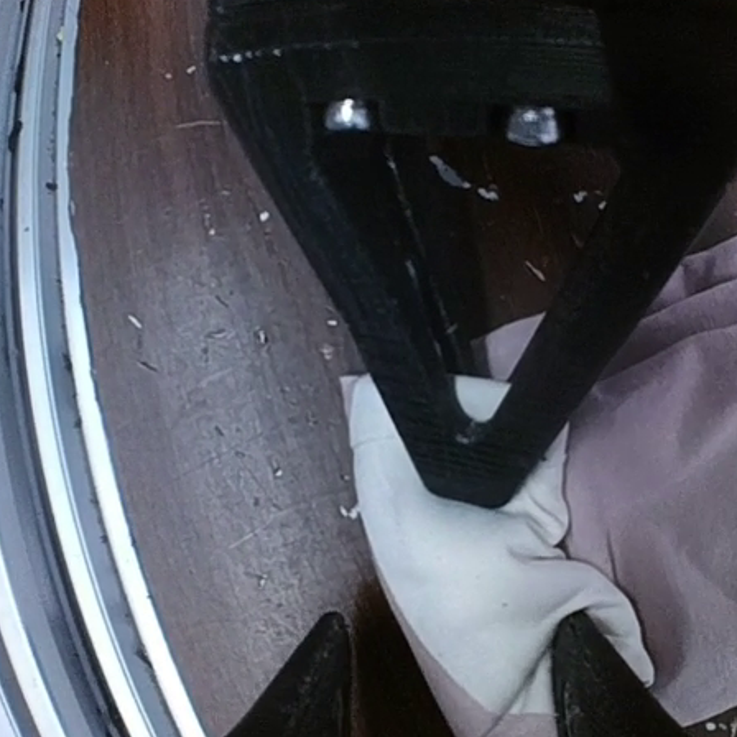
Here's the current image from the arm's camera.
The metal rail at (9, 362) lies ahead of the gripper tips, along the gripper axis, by 5.2 cm.
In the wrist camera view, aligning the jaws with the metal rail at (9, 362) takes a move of 12.7 cm to the left and 3.0 cm up.
